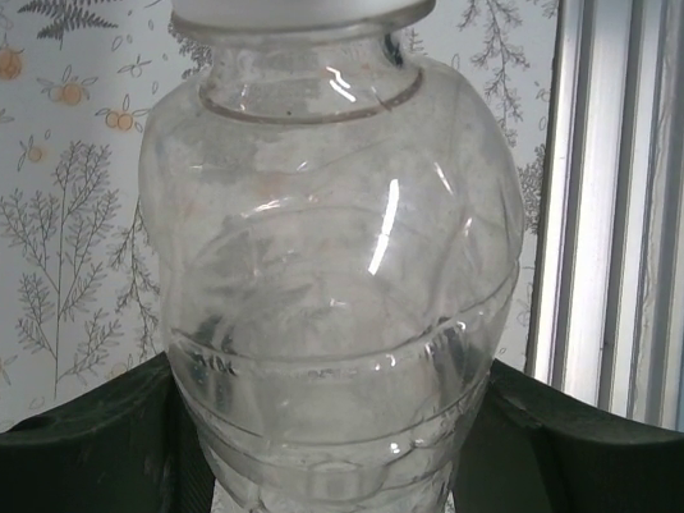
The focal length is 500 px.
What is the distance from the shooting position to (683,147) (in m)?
0.308

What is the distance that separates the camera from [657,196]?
0.307 m

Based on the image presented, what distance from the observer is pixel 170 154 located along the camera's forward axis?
0.976ft

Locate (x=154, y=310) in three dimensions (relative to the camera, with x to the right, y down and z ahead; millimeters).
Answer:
(-113, 32, 297)

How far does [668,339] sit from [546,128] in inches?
5.78

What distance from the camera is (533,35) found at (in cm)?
30.7

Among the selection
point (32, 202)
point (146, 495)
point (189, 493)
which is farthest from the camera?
point (32, 202)

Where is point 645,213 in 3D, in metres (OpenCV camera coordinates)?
(0.183, -0.026, 0.306)

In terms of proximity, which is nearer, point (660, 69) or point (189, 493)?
point (189, 493)

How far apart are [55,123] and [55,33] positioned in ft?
0.180

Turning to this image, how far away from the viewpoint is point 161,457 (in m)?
0.090

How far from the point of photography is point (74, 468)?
61mm

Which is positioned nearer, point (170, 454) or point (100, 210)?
point (170, 454)

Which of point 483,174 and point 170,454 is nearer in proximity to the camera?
point 170,454

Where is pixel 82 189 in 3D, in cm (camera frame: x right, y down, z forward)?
(-15.7, -4.0, 29.8)

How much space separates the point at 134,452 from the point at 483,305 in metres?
0.266

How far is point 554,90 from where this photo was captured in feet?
1.007

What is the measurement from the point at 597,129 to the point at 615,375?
0.149 m

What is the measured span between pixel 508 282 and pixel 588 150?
0.092 metres

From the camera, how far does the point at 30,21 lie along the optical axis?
11.81 inches

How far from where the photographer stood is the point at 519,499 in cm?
7.6

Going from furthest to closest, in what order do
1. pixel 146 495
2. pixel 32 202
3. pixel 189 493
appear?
pixel 32 202, pixel 189 493, pixel 146 495

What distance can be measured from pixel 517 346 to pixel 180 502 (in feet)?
0.803
